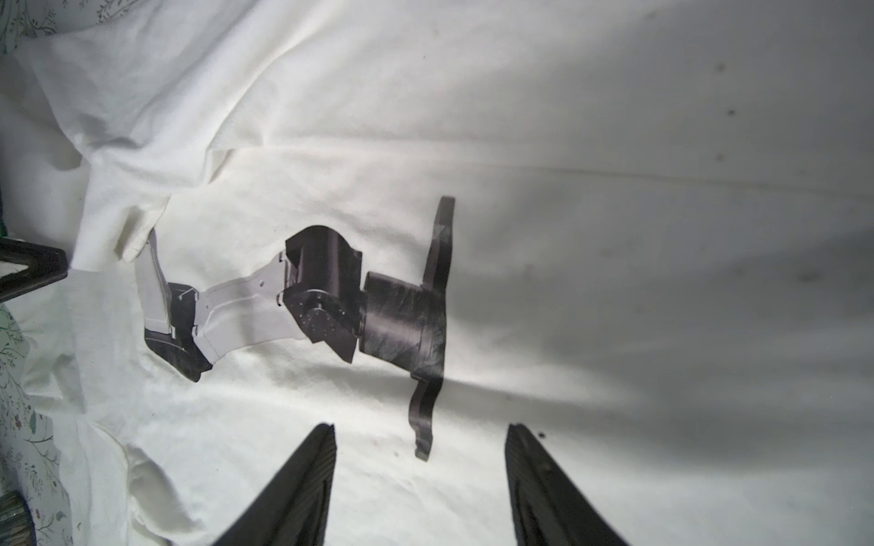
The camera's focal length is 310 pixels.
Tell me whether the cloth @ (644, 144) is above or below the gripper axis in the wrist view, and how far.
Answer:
76 millimeters up.
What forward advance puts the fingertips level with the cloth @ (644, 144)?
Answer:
~44 millimeters.
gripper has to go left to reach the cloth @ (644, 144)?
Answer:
No.
